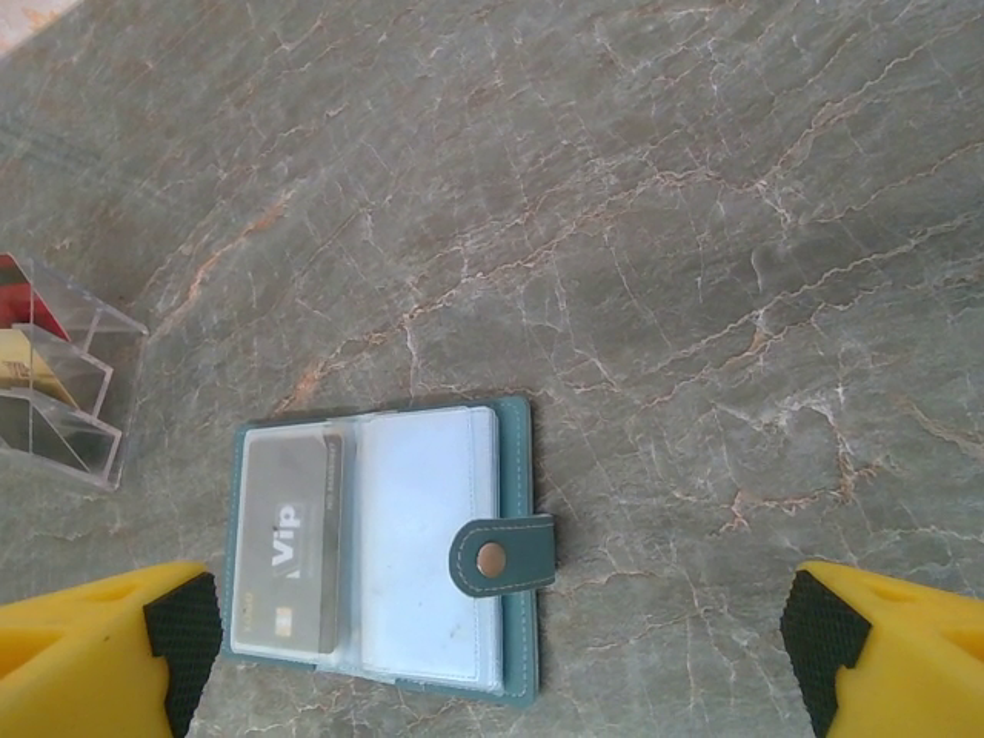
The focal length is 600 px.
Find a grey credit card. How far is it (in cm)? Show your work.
Location: (285, 598)
Edges: (283, 649), (293, 428)
Size in the image = √((293 − 283)² + (649 − 428)²) = 221 px
Actual size ≈ 9.1 cm
Depth = focal length × actual size / size in the image = 600 × 9.1 / 221 = 24.7 cm
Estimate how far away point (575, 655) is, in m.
0.198
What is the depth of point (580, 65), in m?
0.238
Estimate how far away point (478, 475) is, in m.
0.214
